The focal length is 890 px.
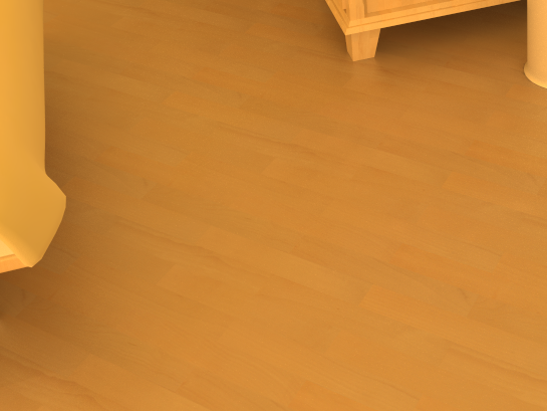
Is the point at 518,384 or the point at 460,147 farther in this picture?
the point at 460,147

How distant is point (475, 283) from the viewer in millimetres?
1745

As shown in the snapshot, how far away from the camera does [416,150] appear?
2080 millimetres

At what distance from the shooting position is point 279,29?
257 cm

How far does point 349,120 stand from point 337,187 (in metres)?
0.26

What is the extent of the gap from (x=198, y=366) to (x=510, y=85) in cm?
111

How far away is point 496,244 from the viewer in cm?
182

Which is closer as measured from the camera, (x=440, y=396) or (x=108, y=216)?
(x=440, y=396)

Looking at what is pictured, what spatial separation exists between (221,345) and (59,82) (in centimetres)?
109

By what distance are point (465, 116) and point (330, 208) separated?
46cm

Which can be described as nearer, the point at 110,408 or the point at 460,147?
the point at 110,408

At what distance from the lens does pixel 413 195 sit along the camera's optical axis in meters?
1.96

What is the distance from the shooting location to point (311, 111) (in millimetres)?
2247

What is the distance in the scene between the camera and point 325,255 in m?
1.85

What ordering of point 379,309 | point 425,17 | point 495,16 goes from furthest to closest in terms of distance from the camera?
point 495,16
point 425,17
point 379,309

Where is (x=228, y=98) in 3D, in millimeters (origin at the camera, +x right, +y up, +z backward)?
(-117, 278, -2329)

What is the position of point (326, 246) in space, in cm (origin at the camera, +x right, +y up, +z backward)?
(11, -9, -187)

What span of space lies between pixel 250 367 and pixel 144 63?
1.14 metres

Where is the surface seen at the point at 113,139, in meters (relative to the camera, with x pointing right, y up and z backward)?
(-0.40, 0.17, -2.25)

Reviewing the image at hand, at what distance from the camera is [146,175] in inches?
83.6

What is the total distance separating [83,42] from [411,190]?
3.83 feet

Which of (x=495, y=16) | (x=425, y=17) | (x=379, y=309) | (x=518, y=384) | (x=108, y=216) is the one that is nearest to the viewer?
(x=518, y=384)

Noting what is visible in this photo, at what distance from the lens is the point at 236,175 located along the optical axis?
2087 millimetres
